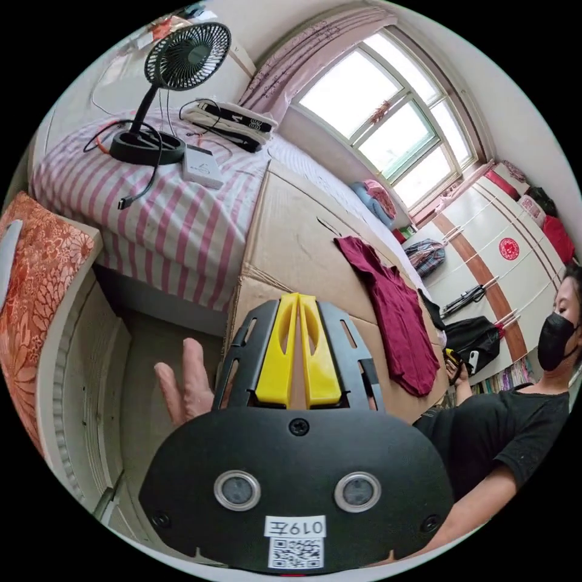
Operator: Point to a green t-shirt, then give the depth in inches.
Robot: I'd need a view that shows the green t-shirt, and this one doesn't.
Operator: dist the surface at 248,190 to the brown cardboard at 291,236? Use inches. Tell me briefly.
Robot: Just about 8.3 inches.
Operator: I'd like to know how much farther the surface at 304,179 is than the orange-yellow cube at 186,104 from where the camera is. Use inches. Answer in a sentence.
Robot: This photo doesn't show any orange-yellow cube.
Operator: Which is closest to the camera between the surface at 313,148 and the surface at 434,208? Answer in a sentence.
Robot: I'd say the surface at 313,148.
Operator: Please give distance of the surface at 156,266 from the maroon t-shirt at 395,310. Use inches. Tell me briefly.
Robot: Looks like 31.6 inches.
